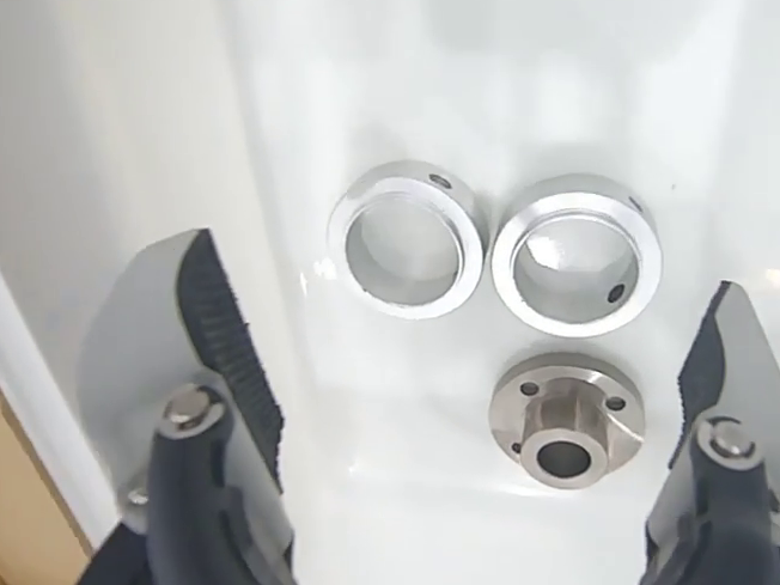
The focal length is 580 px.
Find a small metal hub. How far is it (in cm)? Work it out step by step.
Pixel: (562, 415)
Endpoints: (523, 465), (613, 368)
Apparent size = √((613 − 523)² + (465 − 368)²) = 132 px
Real size ≈ 4.5 cm
Depth = focal length × real size ÷ apparent size = 580 × 4.5 ÷ 132 = 19.8 cm
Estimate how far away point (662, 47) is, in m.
0.15
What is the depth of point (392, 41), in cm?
15.7
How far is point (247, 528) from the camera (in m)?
0.08
